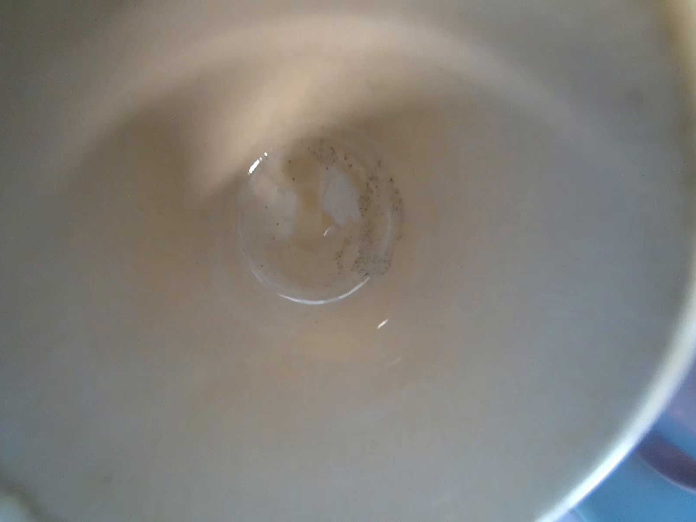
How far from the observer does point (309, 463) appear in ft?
0.230

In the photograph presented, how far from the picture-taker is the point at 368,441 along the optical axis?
57mm

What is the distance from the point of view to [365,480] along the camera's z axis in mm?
68

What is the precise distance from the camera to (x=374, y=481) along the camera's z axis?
0.068 m
